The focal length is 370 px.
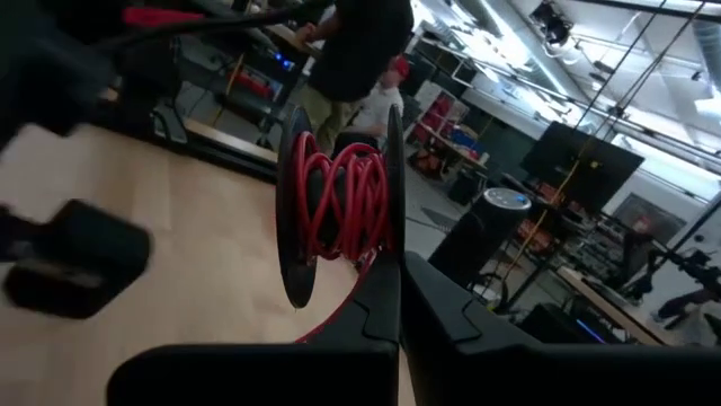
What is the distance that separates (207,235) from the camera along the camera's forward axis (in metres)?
0.475

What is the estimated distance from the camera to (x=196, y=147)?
634mm

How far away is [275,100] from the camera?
3.224 metres

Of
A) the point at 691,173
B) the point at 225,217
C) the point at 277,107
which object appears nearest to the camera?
the point at 225,217

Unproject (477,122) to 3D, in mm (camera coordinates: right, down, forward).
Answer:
(1650, -1195, 5303)

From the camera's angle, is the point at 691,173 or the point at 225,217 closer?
the point at 225,217

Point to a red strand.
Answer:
[346, 299]

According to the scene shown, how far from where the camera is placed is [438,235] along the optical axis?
388.1cm

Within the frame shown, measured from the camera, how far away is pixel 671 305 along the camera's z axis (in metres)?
2.198

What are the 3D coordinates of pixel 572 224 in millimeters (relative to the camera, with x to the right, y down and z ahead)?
(1335, 130, 2317)

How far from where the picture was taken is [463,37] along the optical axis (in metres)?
5.252

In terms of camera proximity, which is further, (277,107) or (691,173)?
(691,173)

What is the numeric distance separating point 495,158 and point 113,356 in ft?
17.628

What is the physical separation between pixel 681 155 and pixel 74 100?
5.708 metres

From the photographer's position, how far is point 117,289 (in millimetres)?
170

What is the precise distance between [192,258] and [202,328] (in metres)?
0.104

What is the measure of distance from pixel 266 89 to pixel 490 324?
11.149 ft

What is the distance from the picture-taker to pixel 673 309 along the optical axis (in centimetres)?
219.3
